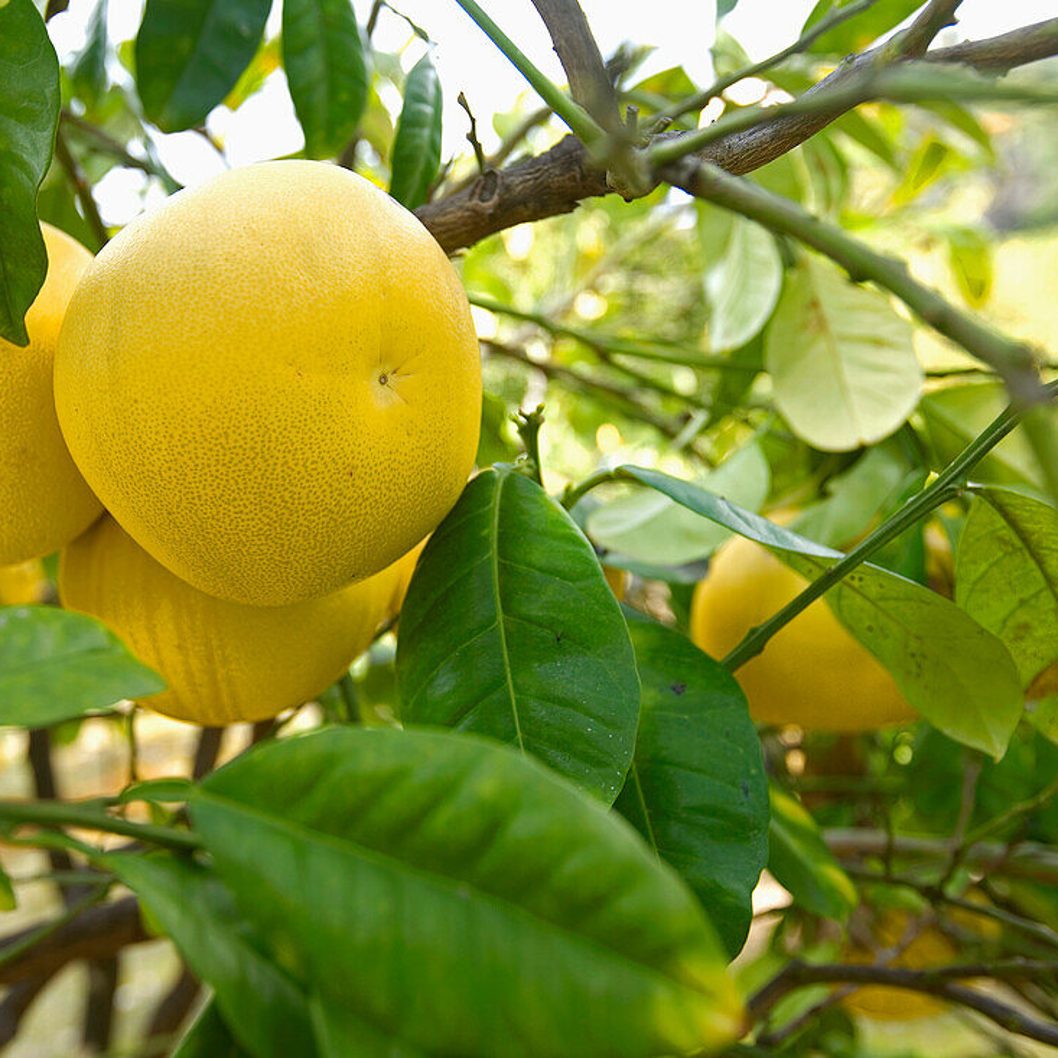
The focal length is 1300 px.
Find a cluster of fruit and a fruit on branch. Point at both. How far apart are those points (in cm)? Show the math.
Cluster of fruit: pixel (186, 427), depth: about 30.7 cm
Fruit on branch: pixel (274, 380), depth: about 30.3 cm
Difference in the image plane: about 2.4 cm
Depth difference = 30.7 - 30.3 = 0.4 cm
Total distance = sqrt(difference in the image plane^2 + depth difference^2) = sqrt(2.4^2 + 0.4^2) = 2.4 cm
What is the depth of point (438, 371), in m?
0.326
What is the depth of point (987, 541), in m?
0.382
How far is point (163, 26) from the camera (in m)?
0.461
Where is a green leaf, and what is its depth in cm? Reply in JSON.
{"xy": [889, 627], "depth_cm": 38.3}
